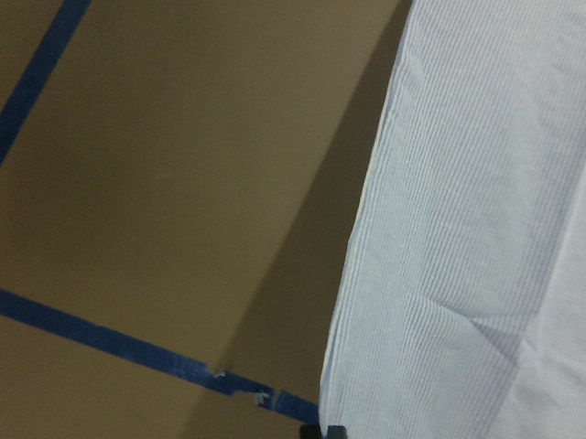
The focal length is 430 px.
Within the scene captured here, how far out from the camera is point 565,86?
0.227 m

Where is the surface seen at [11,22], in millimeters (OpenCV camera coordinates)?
(-120, -85, 180)

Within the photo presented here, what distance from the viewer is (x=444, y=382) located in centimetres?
20.7

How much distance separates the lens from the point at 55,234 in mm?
179

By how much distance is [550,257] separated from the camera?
21.9cm

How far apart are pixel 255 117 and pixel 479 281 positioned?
136mm

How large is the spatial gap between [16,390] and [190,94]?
0.144 m

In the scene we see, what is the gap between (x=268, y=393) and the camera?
0.624 ft

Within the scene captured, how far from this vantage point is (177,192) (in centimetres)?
18.9

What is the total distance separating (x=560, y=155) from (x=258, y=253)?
167 millimetres

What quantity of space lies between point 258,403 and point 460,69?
0.189 metres

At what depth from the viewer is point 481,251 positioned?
0.705ft

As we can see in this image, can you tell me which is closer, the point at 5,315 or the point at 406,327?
the point at 5,315

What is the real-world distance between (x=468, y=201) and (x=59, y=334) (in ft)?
0.648

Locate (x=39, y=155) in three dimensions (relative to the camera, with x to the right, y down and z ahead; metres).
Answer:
(-0.107, -0.028, 0.180)

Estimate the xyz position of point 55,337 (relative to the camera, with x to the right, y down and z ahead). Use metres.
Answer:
(-0.099, 0.048, 0.176)

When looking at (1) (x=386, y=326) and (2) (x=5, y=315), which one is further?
(1) (x=386, y=326)

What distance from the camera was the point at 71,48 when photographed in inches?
7.28

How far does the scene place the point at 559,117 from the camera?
0.741ft

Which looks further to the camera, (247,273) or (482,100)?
(482,100)
